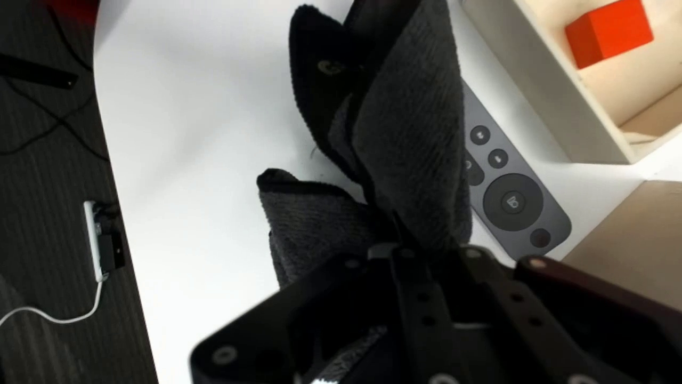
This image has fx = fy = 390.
range offset the grey remote at 513,201 behind the towel at 415,128 (centimetres)	13.7
3D distance between the grey remote at 513,201 and the towel at 415,128 (centimetres)	16.6
farther target (the spot at 366,234, the spot at 211,312)	spot at 211,312
farther item, the spot at 453,143 vs the spot at 527,104	spot at 527,104
the spot at 519,189 range from camera (centimetres)	26.2
